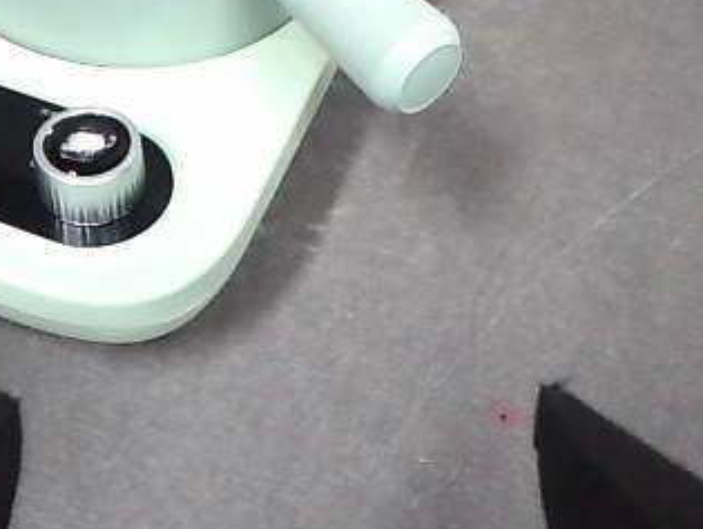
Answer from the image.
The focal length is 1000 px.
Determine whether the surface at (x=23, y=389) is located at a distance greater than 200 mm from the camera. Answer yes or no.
yes
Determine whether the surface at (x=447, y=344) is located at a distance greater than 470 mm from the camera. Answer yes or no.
no
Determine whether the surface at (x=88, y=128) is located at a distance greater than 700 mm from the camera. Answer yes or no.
no
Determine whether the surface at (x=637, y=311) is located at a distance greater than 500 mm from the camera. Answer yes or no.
no
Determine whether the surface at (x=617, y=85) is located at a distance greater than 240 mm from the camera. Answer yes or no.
yes
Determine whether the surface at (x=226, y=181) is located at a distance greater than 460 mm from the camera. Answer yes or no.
no
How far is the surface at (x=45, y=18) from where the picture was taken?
331 mm
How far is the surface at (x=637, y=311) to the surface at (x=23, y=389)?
220 mm
